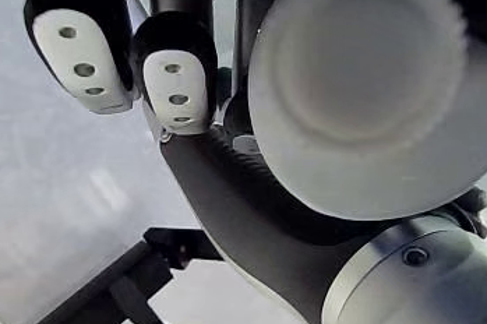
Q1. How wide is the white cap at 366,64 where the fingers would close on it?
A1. About 44mm.

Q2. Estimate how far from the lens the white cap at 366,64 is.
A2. About 65mm.

